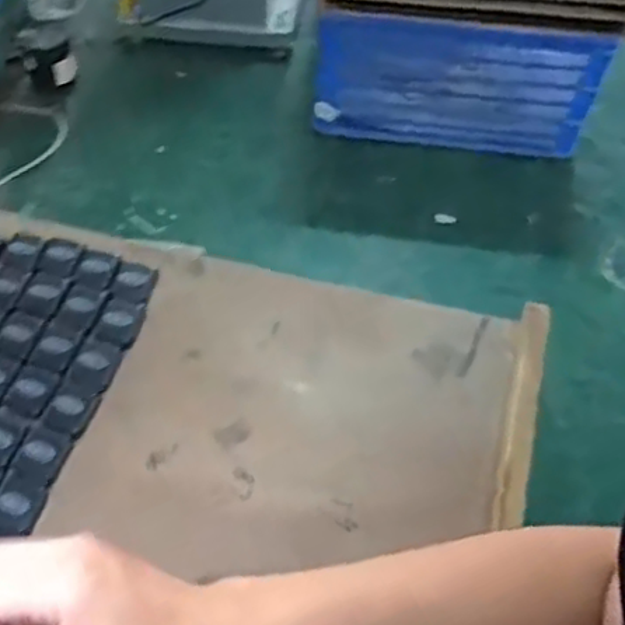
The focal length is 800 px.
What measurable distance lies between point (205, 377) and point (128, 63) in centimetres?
158.3

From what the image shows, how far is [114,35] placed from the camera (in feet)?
6.43

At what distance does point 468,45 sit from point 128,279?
3.803ft

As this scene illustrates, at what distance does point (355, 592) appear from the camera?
1.373 ft

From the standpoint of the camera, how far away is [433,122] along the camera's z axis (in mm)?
1797

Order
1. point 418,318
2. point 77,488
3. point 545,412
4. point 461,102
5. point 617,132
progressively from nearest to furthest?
point 77,488
point 418,318
point 545,412
point 461,102
point 617,132

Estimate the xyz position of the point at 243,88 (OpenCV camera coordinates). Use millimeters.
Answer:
(-175, -548, 1979)

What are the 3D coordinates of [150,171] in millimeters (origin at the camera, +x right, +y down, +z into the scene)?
(-365, -314, 1774)

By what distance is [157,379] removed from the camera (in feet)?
2.19

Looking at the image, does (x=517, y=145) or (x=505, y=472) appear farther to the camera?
(x=517, y=145)

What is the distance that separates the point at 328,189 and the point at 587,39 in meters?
0.58

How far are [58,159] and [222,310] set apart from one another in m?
1.23

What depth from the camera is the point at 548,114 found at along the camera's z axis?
1783 mm

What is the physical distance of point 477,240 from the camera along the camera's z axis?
173.2cm

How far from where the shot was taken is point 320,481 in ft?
2.07

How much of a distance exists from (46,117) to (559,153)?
1.17 m

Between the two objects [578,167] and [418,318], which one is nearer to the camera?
[418,318]

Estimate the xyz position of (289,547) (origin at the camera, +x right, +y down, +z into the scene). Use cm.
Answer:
(-1.9, 17.6, 60.0)

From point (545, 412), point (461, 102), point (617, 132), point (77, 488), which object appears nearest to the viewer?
point (77, 488)

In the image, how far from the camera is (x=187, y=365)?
679 mm

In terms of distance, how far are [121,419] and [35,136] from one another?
4.313ft

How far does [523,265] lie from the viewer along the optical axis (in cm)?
169.4

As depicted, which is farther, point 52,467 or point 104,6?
point 104,6
